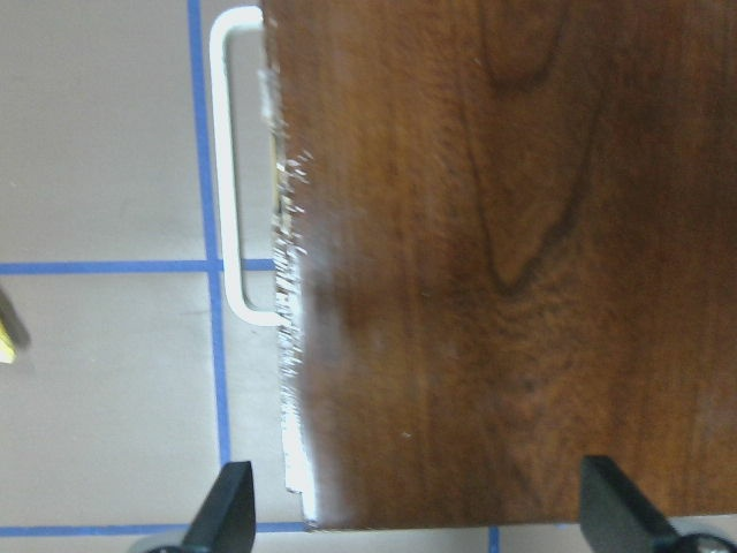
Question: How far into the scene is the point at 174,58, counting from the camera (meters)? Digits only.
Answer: 0.431

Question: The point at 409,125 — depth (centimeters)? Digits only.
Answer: 23.4

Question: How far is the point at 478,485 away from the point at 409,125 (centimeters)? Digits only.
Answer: 17.4

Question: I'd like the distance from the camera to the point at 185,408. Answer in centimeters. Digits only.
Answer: 47.0

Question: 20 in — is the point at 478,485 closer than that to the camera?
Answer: yes

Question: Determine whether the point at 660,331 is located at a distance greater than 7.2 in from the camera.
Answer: yes

